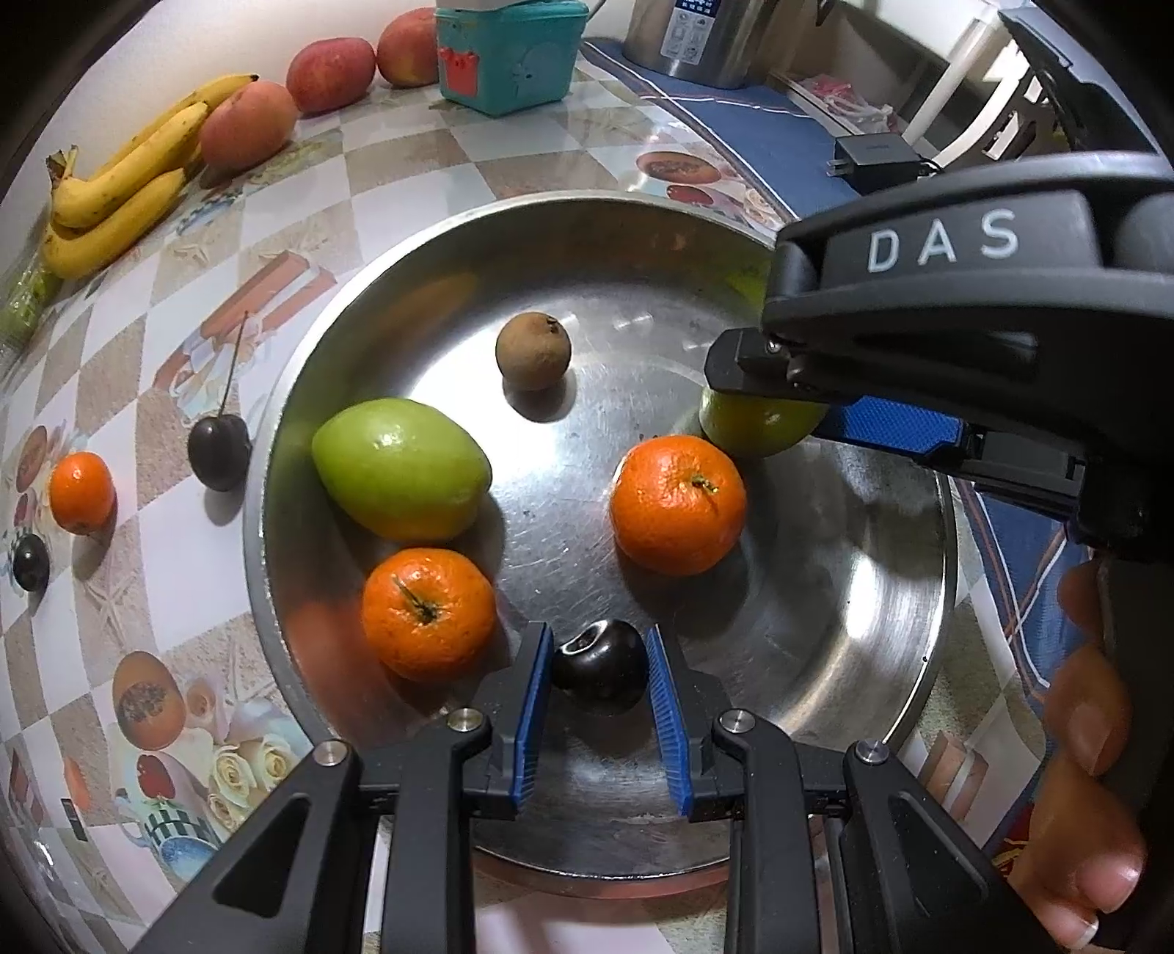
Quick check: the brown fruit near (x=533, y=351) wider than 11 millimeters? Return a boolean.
True

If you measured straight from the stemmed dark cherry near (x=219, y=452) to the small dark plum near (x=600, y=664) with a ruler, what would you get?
A straight line from the stemmed dark cherry near (x=219, y=452) to the small dark plum near (x=600, y=664) would be 13.9 centimeters long.

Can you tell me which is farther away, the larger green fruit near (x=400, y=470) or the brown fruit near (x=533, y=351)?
Of the larger green fruit near (x=400, y=470) and the brown fruit near (x=533, y=351), the more remote from the camera is the brown fruit.

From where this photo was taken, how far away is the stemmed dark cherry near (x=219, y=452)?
The camera sees the stemmed dark cherry near (x=219, y=452) at a depth of 11.0 centimeters.

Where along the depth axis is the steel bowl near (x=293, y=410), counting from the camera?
In camera coordinates, the steel bowl near (x=293, y=410) has a depth of 10.8 centimeters.

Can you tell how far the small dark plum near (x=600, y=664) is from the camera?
From where the picture was taken, the small dark plum near (x=600, y=664) is about 11.1 centimeters away.

